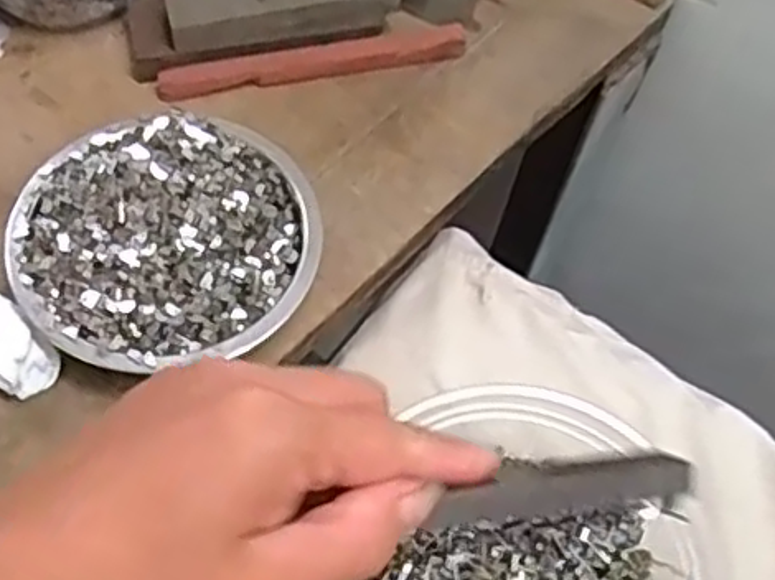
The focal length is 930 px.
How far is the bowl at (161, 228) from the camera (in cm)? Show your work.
Endpoints: (1, 248), (323, 246)
Physical size ≈ 13.2 cm
Size in pixels = √((323 - 1)² + (248 - 246)²) = 322 px
Distance from the camera = focal length · physical size / size in pixels = 930 · 13.2 / 322 = 38.1 cm
